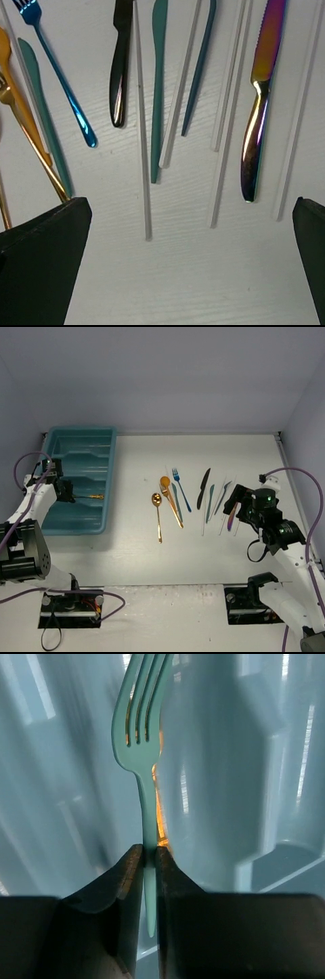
What's the fingertip-to-target distance if the target is the gold fork at (x=18, y=116), in millimeters? approximately 297 mm
Check: the dark slim utensil at (x=205, y=46) lies to the left of the end effector? Return a boolean. false
Relative to my gripper, is the orange-gold spoon at (x=1, y=64) on the left or the right? left
What's the camera's distance to the orange-gold spoon at (x=1, y=64), in millimeters? approximately 374 mm
What advance is still needed to bring the fingertips level with the dark slim utensil at (x=205, y=46), in millimeters? approximately 196 mm
